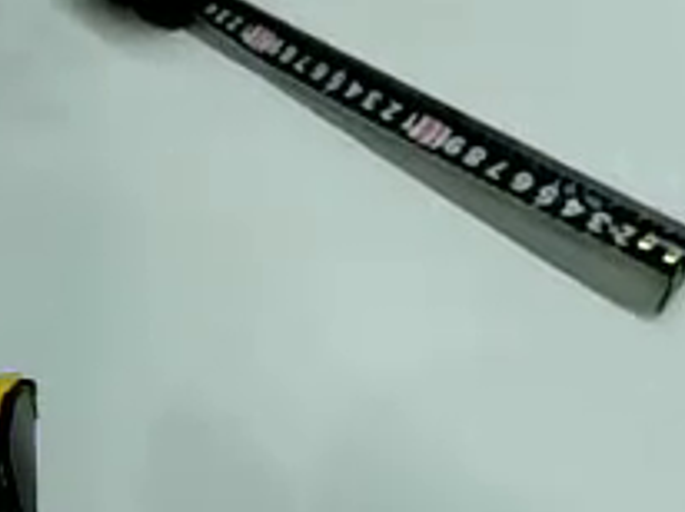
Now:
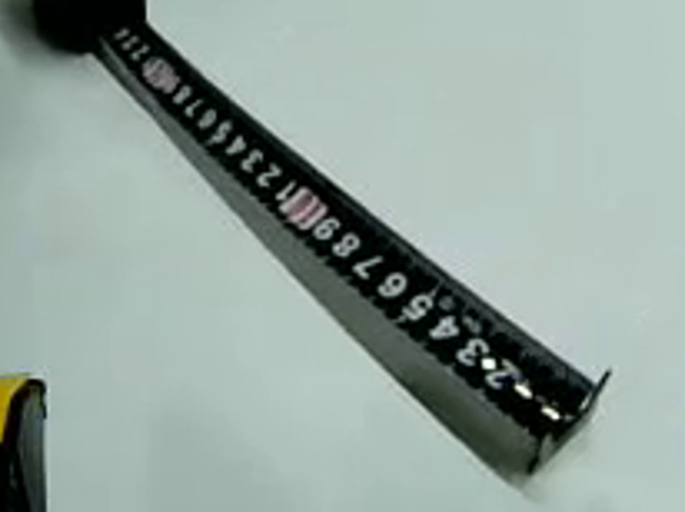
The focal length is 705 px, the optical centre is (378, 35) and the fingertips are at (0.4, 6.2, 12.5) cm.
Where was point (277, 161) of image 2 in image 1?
[397, 100]
